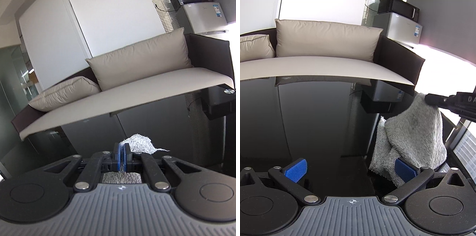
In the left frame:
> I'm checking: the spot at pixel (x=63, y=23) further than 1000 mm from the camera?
yes
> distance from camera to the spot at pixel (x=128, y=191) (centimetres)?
5.5 cm
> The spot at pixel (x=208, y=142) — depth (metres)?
0.225 m
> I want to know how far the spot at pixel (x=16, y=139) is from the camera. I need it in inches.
102.3 in
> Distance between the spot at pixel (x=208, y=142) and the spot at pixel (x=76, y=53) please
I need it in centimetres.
189.8 cm
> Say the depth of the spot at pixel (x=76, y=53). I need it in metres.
1.673 m
